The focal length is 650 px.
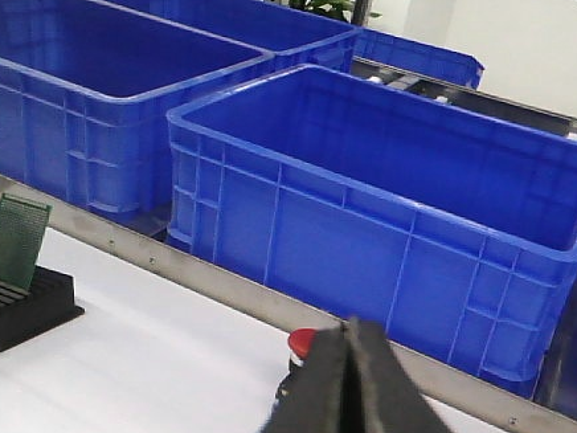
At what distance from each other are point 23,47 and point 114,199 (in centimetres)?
46.2

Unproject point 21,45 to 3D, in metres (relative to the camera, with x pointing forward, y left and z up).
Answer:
(1.068, 0.421, 0.271)

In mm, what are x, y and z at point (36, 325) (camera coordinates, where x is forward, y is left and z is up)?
(595, 219, -94)

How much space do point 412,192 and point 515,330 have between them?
0.357 m

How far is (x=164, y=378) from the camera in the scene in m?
0.573

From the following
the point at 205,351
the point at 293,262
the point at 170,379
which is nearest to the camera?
the point at 170,379

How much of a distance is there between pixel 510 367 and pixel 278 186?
272 mm

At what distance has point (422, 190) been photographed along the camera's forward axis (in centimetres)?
88.9

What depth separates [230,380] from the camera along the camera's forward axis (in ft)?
1.920

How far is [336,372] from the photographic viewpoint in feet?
0.309

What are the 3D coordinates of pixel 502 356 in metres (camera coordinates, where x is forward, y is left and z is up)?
(0.585, -0.194, -0.127)

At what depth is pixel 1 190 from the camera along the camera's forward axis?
822mm

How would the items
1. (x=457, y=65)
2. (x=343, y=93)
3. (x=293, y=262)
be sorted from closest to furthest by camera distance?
(x=293, y=262), (x=343, y=93), (x=457, y=65)

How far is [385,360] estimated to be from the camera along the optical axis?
9.7cm

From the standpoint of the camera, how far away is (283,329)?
26.78 inches

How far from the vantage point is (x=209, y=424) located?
1.736 ft

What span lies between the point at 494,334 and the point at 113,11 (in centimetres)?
79.3

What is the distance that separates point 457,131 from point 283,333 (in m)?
0.362

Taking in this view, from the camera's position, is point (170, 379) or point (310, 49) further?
point (310, 49)

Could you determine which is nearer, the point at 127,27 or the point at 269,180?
the point at 269,180

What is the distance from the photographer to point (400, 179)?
90.0 cm

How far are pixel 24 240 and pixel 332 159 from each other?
46.5 cm

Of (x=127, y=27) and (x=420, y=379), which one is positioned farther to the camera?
(x=127, y=27)
